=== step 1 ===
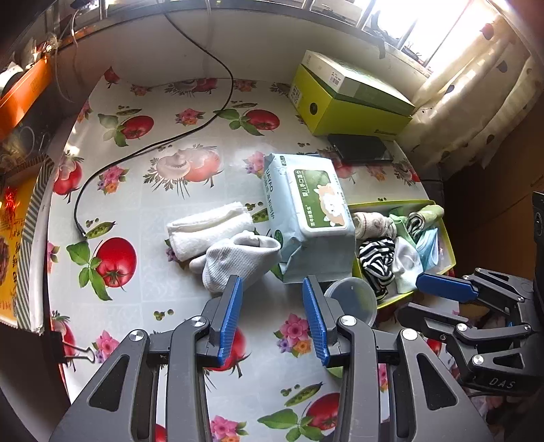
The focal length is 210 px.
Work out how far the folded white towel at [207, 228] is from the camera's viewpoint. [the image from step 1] 243 mm
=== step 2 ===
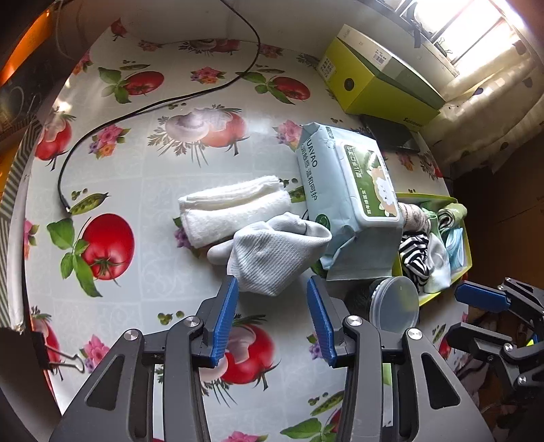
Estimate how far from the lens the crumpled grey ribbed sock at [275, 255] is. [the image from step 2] 161 mm
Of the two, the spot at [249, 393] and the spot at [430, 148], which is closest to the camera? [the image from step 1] the spot at [249, 393]
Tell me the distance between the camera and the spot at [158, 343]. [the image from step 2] 66 mm
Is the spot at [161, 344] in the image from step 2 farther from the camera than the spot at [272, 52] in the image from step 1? no
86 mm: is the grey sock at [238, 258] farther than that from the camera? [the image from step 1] yes
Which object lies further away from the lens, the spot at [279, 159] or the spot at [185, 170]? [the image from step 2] the spot at [279, 159]
